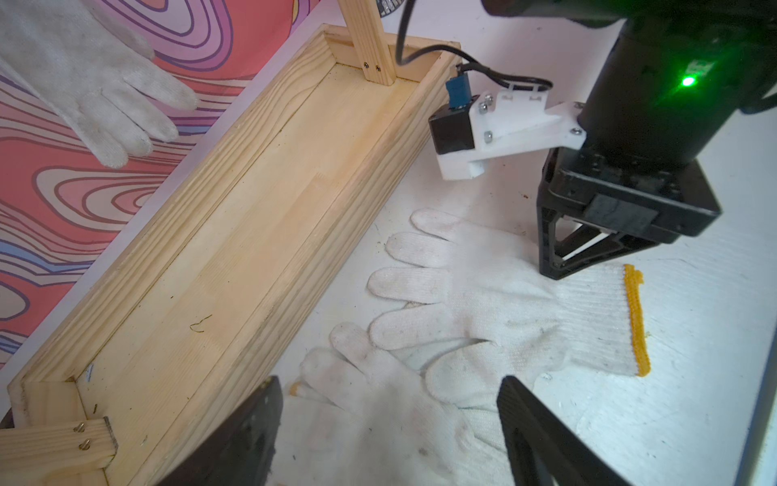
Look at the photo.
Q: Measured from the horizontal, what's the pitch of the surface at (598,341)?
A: 1 degree
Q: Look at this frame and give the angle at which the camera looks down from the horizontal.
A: 60 degrees
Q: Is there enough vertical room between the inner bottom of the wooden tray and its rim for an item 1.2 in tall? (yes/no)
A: Yes
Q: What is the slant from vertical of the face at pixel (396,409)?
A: 88 degrees
